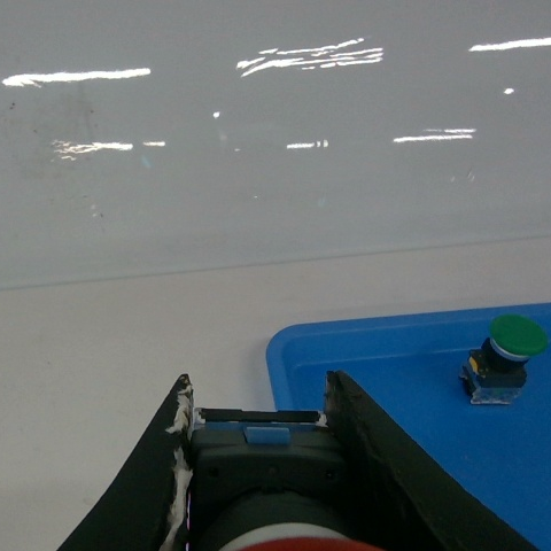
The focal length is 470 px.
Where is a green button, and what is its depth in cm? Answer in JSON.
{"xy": [514, 333], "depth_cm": 34.5}
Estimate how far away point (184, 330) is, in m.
0.472
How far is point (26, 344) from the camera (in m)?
0.468
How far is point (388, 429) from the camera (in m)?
0.077
